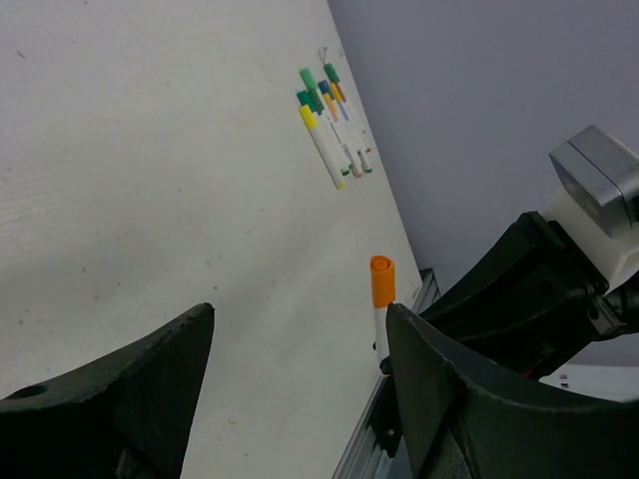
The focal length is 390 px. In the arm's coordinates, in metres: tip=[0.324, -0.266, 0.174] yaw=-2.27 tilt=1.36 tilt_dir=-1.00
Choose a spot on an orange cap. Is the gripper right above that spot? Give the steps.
Orange cap: pixel (382, 266)
Going straight down, the gripper lands at: (91, 337)
Error right in the picture ≈ 0.053 m
Error up in the picture ≈ 0.027 m
Picture right, in the arm's axes = (cos(yaw), sin(yaw)) = (cos(-2.27), sin(-2.27)) = (-0.644, -0.765)
Picture up, in the arm's axes = (-sin(yaw), cos(yaw)) = (0.765, -0.644)
Move = error right * picture right + error up * picture up = 0.053 * (-0.644, -0.765) + 0.027 * (0.765, -0.644) = (-0.013, -0.058) m
New position = tip + move = (0.324, -0.266) + (-0.013, -0.058) = (0.311, -0.324) m
Length of the move = sqrt((-0.013)^2 + (-0.058)^2) = 0.059 m
Lined up (within 0.02 m)? 0.059 >= 0.02, so no
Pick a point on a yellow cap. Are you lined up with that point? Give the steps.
Yellow cap: pixel (310, 119)
Going straight down, the gripper lands at: (91, 337)
Error right in the picture ≈ 0.212 m
Error up in the picture ≈ 0.297 m
Picture right, in the arm's axes = (cos(yaw), sin(yaw)) = (cos(-2.27), sin(-2.27)) = (-0.644, -0.765)
Picture up, in the arm's axes = (-sin(yaw), cos(yaw)) = (0.765, -0.644)
Move = error right * picture right + error up * picture up = 0.212 * (-0.644, -0.765) + 0.297 * (0.765, -0.644) = (0.091, -0.353) m
New position = tip + move = (0.324, -0.266) + (0.091, -0.353) = (0.415, -0.619) m
Length of the move = sqrt(0.091^2 + (-0.353)^2) = 0.365 m
Lined up (within 0.02 m)? 0.365 >= 0.02, so no
